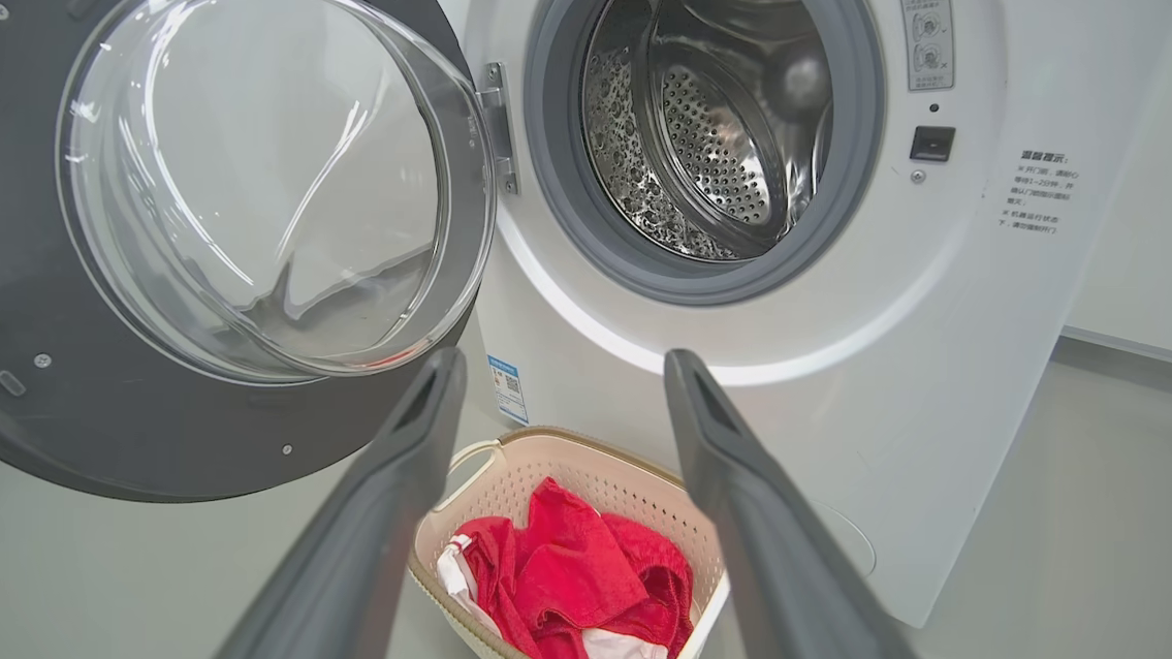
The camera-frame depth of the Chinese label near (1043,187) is 0.278m.
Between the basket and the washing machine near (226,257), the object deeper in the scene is the basket.
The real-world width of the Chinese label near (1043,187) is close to 0.034m.
